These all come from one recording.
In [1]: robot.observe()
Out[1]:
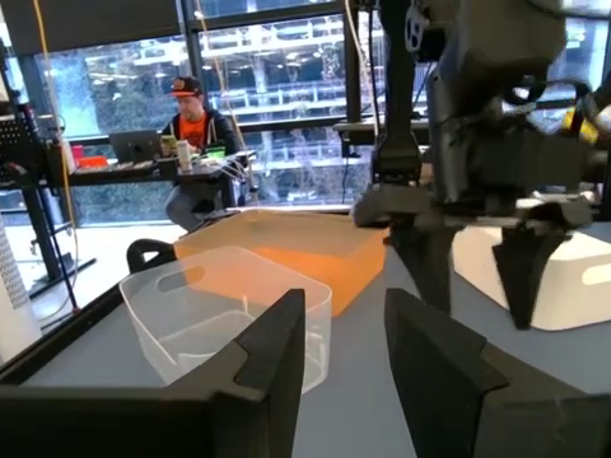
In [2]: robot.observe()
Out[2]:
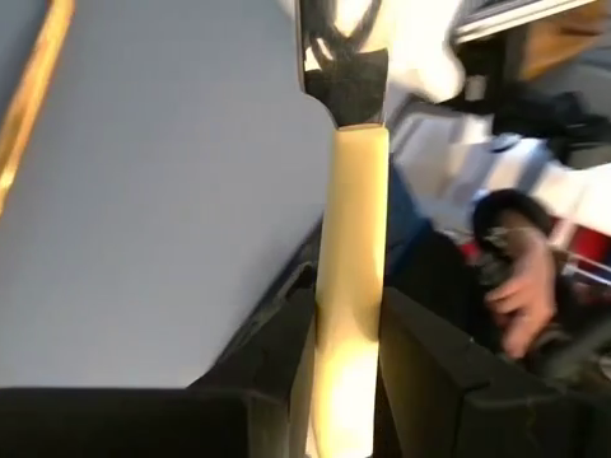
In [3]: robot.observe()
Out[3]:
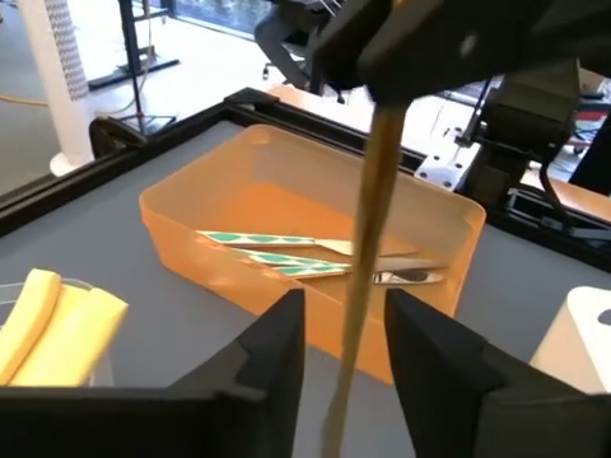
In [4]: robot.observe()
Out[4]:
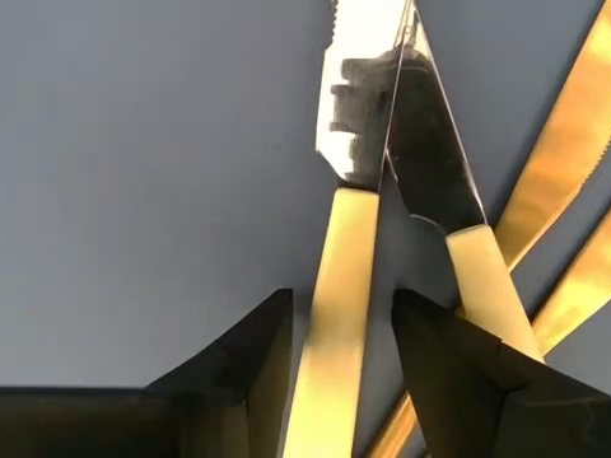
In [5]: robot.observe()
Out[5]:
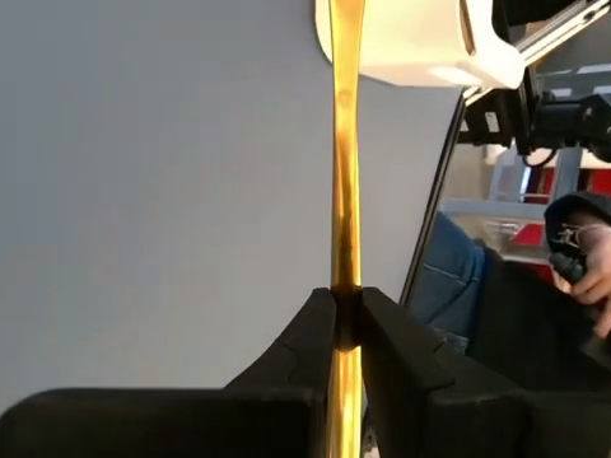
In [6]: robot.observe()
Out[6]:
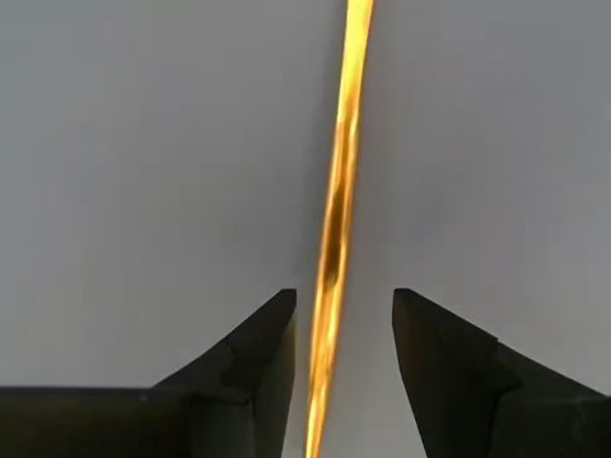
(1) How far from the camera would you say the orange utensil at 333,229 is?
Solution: 0.13 m.
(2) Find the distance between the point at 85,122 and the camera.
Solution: 0.12 m.
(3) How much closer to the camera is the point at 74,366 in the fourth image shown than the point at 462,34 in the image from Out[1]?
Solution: 0.13 m.
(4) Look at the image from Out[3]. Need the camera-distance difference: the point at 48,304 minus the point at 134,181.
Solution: -0.23 m.
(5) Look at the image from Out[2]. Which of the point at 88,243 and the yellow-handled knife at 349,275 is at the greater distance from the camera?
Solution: The point at 88,243.
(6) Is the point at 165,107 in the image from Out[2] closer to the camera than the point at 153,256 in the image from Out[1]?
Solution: Yes.
